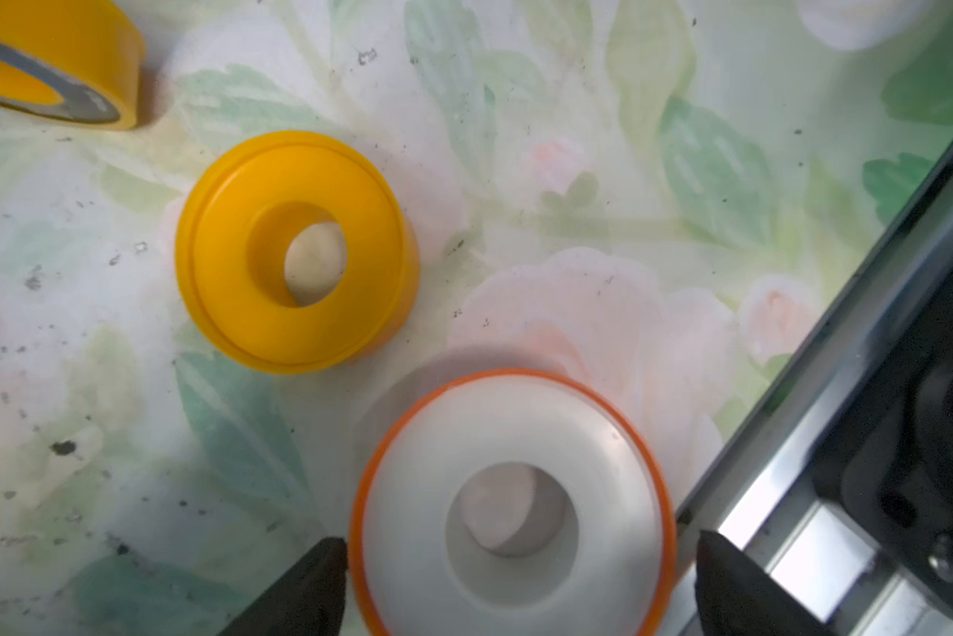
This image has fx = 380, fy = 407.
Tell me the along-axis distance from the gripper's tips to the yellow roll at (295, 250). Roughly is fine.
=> Around 2 in.
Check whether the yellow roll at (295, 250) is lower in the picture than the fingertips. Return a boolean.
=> False.
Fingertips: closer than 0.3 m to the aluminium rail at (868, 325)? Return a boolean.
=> True
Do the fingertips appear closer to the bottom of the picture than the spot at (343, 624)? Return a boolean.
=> False.
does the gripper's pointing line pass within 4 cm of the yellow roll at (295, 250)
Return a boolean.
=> False
